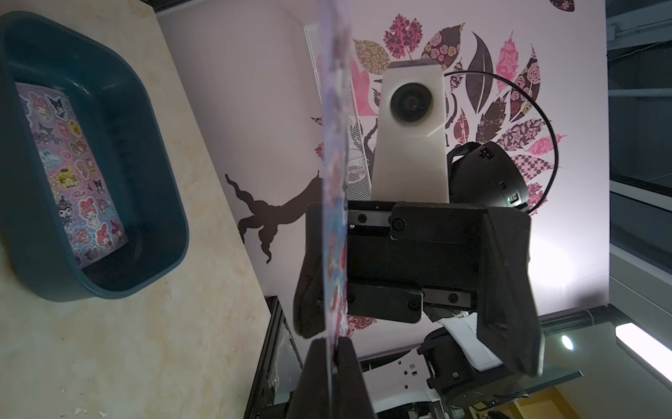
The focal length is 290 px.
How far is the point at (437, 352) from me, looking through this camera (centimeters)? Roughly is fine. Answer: 48cm
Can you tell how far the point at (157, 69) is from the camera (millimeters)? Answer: 500mm
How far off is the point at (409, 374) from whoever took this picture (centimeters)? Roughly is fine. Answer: 48cm
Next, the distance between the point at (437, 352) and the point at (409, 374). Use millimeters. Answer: 56mm
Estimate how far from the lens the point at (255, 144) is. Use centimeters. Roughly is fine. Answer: 70cm
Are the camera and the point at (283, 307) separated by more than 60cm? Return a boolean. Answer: true
